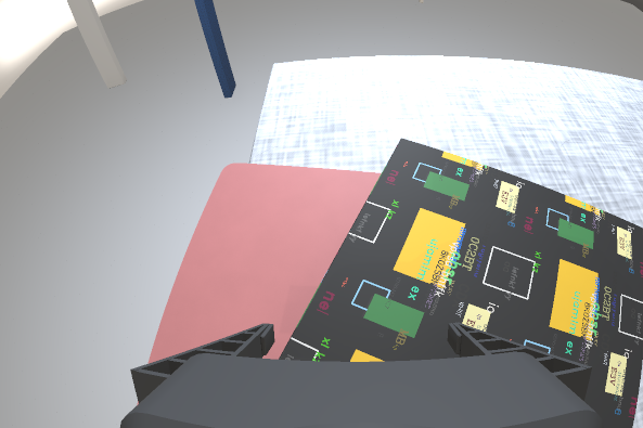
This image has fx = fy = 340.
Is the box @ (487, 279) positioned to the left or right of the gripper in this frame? right
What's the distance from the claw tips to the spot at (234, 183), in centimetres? 17.8
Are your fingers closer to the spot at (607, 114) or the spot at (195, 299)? spot at (195, 299)
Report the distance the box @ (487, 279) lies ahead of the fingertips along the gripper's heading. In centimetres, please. 2.4
